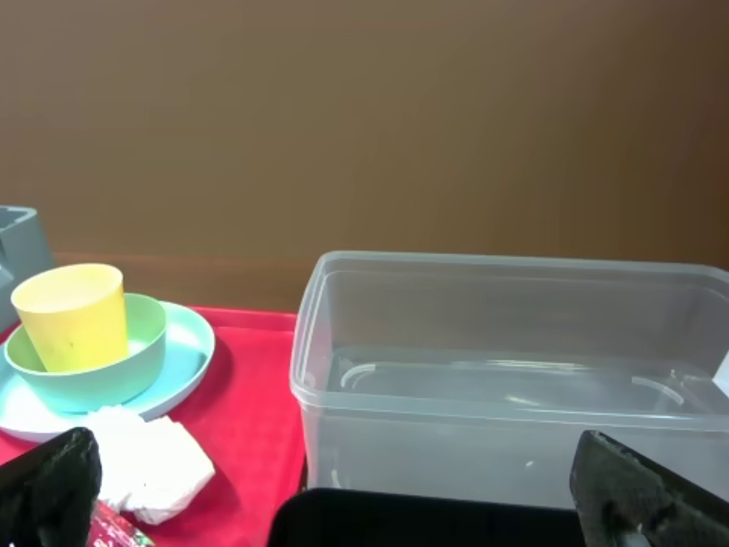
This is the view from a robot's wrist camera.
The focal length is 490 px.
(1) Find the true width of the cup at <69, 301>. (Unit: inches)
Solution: 2.7 in
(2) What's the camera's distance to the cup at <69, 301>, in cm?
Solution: 35.5 cm
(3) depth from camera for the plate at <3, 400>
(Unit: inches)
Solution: 14.5 in
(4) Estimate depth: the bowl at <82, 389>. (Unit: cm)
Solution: 34.3 cm
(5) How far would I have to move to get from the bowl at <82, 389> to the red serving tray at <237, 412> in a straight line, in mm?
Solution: 110 mm
